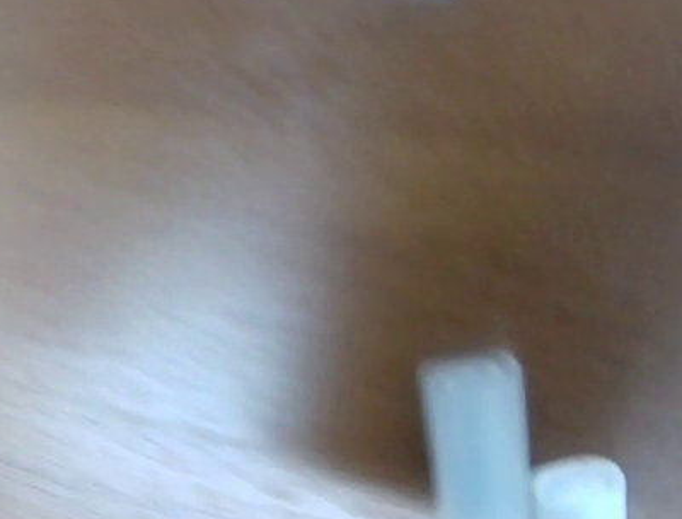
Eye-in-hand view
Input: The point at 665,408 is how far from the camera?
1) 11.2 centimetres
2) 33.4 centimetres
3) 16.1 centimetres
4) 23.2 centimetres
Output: 1)
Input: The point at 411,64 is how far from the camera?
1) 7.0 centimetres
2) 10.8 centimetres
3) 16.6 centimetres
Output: 2)
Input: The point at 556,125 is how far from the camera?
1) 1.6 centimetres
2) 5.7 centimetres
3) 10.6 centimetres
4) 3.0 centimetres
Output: 3)
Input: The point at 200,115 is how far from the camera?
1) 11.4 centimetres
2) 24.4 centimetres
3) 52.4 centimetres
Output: 1)
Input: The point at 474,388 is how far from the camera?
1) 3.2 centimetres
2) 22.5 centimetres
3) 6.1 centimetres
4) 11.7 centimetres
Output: 4)
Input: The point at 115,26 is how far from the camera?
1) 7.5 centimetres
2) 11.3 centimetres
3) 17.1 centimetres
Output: 2)
